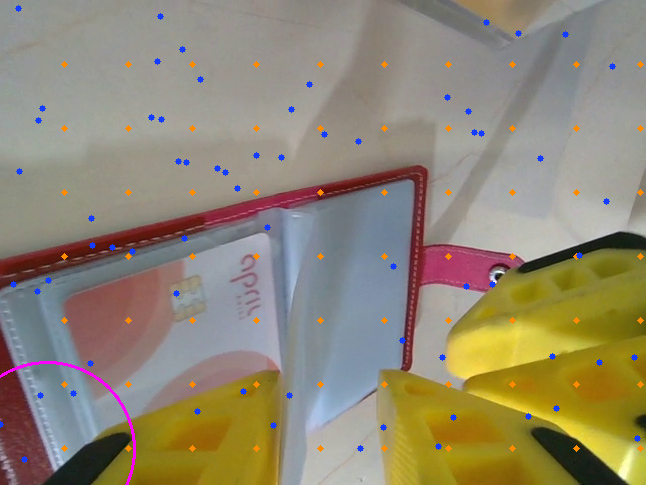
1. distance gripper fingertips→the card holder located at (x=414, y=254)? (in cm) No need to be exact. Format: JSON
{"answer_cm": 9}
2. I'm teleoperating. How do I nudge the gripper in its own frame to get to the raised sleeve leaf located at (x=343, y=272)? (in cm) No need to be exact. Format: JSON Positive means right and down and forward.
{"right_cm": 1, "down_cm": 0, "forward_cm": 5}
